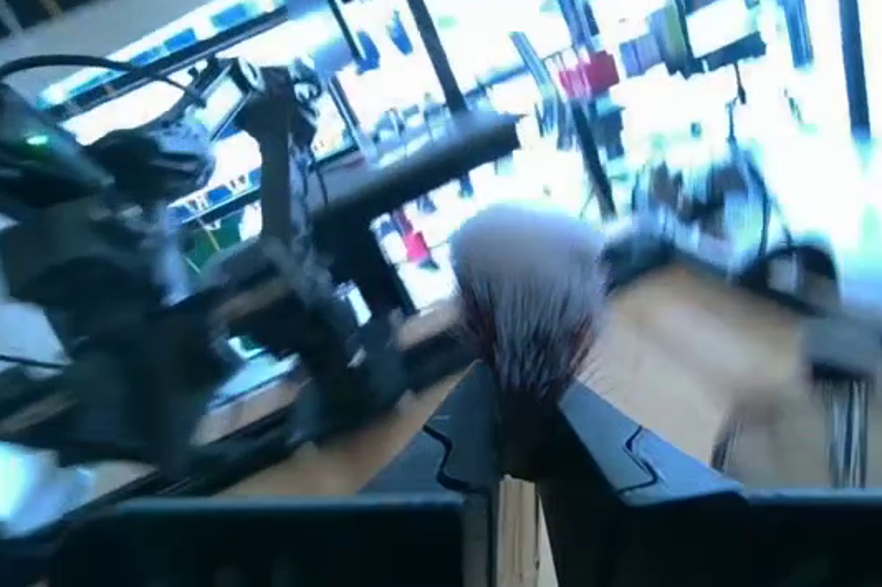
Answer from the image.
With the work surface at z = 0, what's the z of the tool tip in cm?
21.8 centimeters
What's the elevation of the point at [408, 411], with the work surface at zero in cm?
0.0 centimeters
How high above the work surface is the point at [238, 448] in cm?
2.6 centimeters
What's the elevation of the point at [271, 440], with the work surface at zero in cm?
2.1 centimeters
